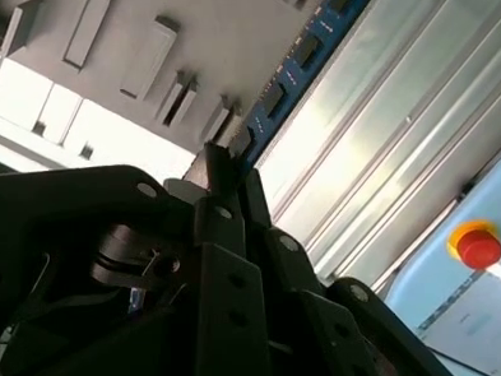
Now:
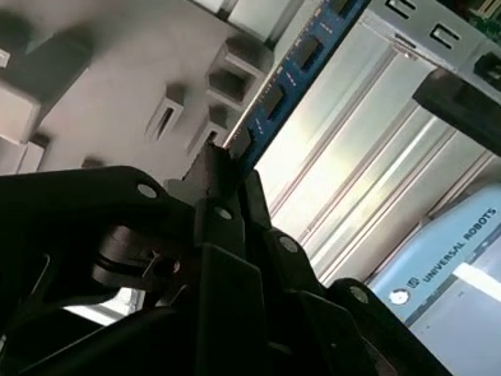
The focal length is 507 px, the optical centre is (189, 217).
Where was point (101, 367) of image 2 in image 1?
on the gripper
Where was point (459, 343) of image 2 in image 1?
out of view
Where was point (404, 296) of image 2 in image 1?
out of view
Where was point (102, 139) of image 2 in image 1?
out of view
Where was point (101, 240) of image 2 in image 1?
on the gripper
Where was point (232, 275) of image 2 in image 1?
on the gripper
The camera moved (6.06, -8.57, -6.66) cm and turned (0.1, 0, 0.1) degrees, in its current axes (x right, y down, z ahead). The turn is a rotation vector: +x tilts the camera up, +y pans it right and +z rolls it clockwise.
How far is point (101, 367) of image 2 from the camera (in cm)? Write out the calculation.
In image 1: it moves with the camera, so can't triangulate
Depth by eye ≈ 7.3 cm
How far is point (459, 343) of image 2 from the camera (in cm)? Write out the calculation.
In image 1: out of view, so can't triangulate
Depth by eye ≈ 46.5 cm
